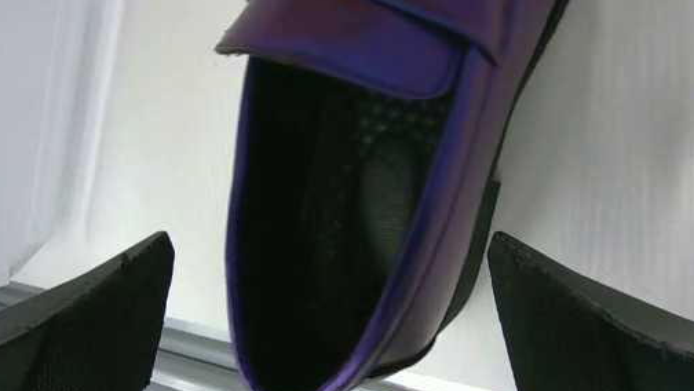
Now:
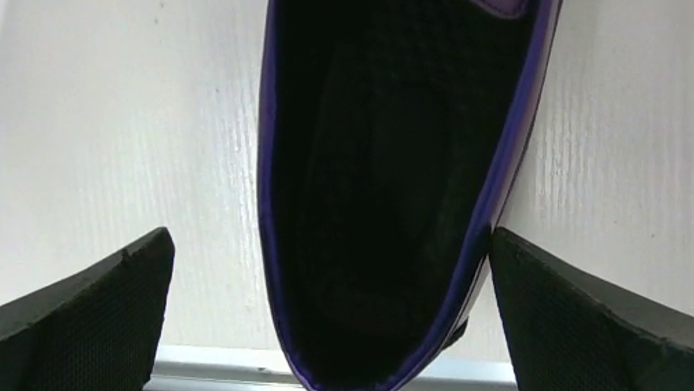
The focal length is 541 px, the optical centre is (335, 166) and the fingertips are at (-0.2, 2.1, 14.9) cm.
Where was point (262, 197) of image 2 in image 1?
[229, 235]
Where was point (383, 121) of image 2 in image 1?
[370, 166]
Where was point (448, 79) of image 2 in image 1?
[426, 131]
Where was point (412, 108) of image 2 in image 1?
[395, 155]
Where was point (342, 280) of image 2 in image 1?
[336, 300]
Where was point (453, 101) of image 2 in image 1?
[430, 151]
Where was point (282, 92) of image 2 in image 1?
[253, 152]
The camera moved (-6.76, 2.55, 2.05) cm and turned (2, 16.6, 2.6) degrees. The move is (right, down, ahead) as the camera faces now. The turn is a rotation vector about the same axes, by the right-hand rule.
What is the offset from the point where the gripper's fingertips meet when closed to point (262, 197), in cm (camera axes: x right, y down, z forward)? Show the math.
In image 1: (229, 235)
Lens distortion: small
Without the rotation = (229, 235) rotated by (-2, -16.6, -2.6) degrees = (54, 272)
Shift in x = 54 - 262 = -208 px
Pixels from centre = 54 - 335 = -281 px
Depth = (focal length · move right - pixels from centre · move ahead) / shift = (541 · (-6.76) - (-281) · 2.05) / (-208) = (-3657.16 - (-576.05)) / (-208) = -3081.11 / (-208) = 14.8 cm
Right of the camera = (x - centre x) · depth / focal length = (262 - 335) · 14.8 / 541 = -2.0 cm
Down from the camera = (y - centre y) · depth / focal length = (197 - 166) · 14.8 / 541 = 0.8 cm
From the fingertips = (right, down, depth) - fingertips = (-2.0, 0.8, 14.8) - (-0.2, 2.1, 14.9) = (-1.8, -1.3, -0.1) cm
If I closed now, would that point be between the fingertips? maybe
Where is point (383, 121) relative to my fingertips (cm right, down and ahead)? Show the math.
In image 1: (370, 166)
Lens distortion: small
Without the rotation = (370, 166) rotated by (-2, -16.6, -2.6) degrees = (212, 187)
Shift in x = 212 - 383 = -171 px
Pixels from centre = 212 - 335 = -123 px
Depth = (focal length · move right - pixels from centre · move ahead) / shift = (541 · (-6.76) - (-123) · 2.05) / (-171) = (-3657.16 - (-252.15)) / (-171) = -3405.01 / (-171) = 19.9 cm
Right of the camera = (x - centre x) · depth / focal length = (383 - 335) · 19.9 / 541 = 1.8 cm
Down from the camera = (y - centre y) · depth / focal length = (121 - 166) · 19.9 / 541 = -1.7 cm
From the fingertips = (right, down, depth) - fingertips = (1.8, -1.7, 19.9) - (-0.2, 2.1, 14.9) = (2.0, -3.8, 5.0) cm
If I closed now, would that point be between the fingertips? no
